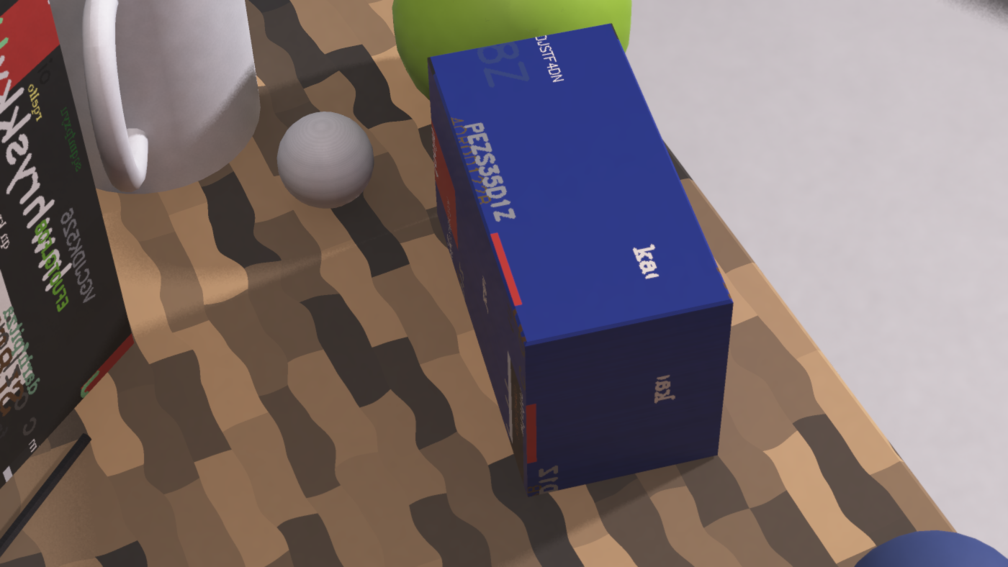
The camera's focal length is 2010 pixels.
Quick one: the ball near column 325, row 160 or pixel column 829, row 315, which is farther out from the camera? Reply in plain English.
When pixel column 829, row 315 and the ball near column 325, row 160 are compared by camera distance, the farther is pixel column 829, row 315.
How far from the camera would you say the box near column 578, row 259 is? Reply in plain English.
The distance between the lens and the box near column 578, row 259 is 0.573 metres.
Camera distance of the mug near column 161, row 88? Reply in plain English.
Along the camera's viewing axis, the mug near column 161, row 88 is 0.662 metres out.
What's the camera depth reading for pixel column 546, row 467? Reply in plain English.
Seen from the camera, pixel column 546, row 467 lies at a depth of 0.599 metres.
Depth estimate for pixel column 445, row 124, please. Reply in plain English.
Measured from the camera, pixel column 445, row 124 is 0.621 metres away.
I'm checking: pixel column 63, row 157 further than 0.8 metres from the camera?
no
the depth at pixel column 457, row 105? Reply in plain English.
Pixel column 457, row 105 lies at roughly 0.615 metres from the camera.
